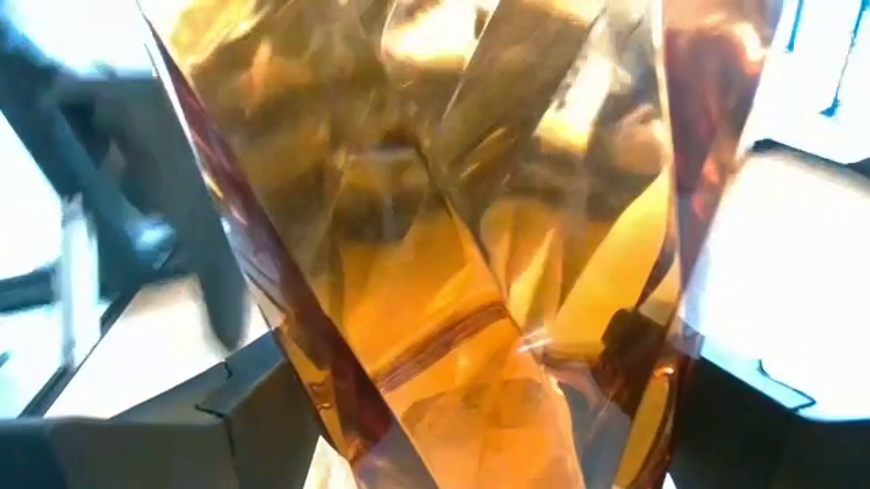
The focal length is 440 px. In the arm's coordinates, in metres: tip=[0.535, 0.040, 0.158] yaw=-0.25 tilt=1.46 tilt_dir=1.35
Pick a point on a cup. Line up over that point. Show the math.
Cup: at (462, 204)
Where the gripper would land: below the picture
Offset right in the picture ≈ 0.001 m
Offset up in the picture ≈ -0.033 m (as if seen from straight overhead; perspective puts the point's pixel above the landing spot)
Picture right, in the arm's axes = (cos(yaw), sin(yaw)) = (cos(-0.25), sin(-0.25)) = (0.969, -0.247)
Picture up, in the arm's axes = (-sin(yaw), cos(yaw)) = (0.247, 0.969)
Move = offset right × picture right + offset up × picture up = 0.001 × (0.969, -0.247) + (-0.033) × (0.247, 0.969) = (-0.007, -0.032) m
Goal = tip + move = (0.535, 0.040) + (-0.007, -0.032) = (0.528, 0.008) m
Distance to move = √((-0.007)² + (-0.032)²) = 0.033 m
Lined up already (within 0.02 m)? 0.033 ≥ 0.02, so no
